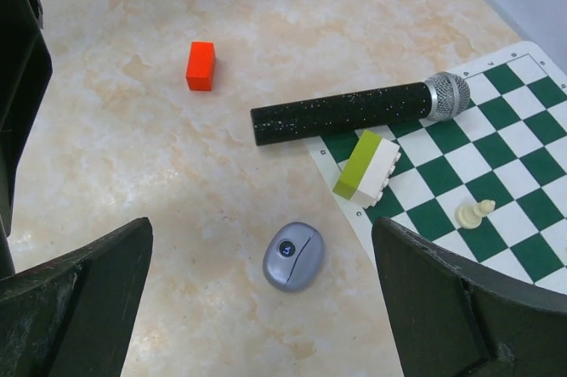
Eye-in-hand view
Measure the red block for me, longest side. Round it. Tell me briefly. around 6 cm
the red block, width
Round it. Tell me briefly. Around 3 cm across.
In the actual world, the black microphone at (354, 109) is how far from the chessboard at (524, 139)? Round it. Tell me briefly. Roughly 20 cm.
Report the depth value at the red block. Round it. Tell me briefly. Around 40 cm.
